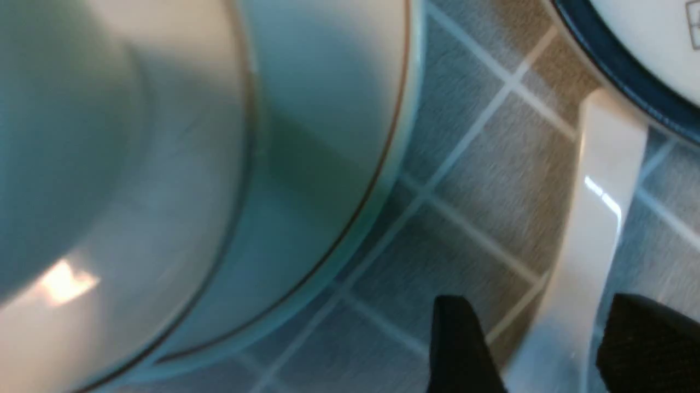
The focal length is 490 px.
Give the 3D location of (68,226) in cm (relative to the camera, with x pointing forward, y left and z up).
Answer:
(14.5, 8.5, -0.6)

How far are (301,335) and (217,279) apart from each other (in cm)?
3.5

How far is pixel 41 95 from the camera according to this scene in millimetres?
138

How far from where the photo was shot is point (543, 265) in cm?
15.3

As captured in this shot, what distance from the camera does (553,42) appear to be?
14.0 centimetres

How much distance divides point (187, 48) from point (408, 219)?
3.10 inches

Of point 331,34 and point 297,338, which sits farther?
point 297,338

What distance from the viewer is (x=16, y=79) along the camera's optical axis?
137mm

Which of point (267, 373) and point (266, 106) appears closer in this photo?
point (266, 106)

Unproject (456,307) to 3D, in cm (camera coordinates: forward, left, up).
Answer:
(10.3, -2.0, -2.1)

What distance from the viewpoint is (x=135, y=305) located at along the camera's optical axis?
0.476 ft

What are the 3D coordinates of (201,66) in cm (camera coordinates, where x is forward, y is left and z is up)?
(13.5, 4.3, 3.8)

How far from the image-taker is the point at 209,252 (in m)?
0.142

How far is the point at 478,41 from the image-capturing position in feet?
0.461

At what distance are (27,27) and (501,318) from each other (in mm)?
161

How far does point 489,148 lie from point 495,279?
0.134 ft

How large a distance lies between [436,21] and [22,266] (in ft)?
0.458

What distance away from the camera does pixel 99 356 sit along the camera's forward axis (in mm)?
147

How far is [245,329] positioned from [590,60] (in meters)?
0.115

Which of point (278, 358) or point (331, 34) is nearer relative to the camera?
point (331, 34)

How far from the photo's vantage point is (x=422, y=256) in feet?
0.504
